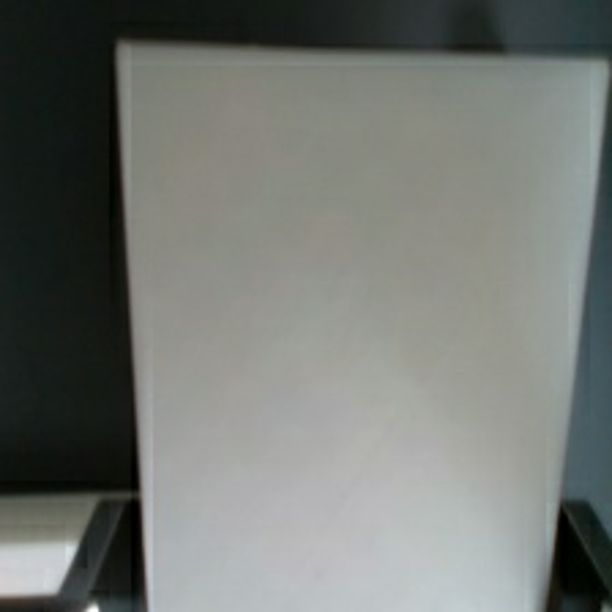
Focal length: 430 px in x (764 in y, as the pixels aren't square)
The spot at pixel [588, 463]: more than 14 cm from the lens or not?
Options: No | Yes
Yes
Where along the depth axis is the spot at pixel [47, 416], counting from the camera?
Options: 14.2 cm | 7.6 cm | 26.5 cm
26.5 cm
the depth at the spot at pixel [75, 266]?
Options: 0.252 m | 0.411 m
0.252 m
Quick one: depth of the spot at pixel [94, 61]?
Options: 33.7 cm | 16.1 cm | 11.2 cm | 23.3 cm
23.3 cm
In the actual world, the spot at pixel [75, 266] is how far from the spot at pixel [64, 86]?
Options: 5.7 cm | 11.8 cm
5.7 cm
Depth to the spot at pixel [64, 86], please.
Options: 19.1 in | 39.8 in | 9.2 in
9.2 in
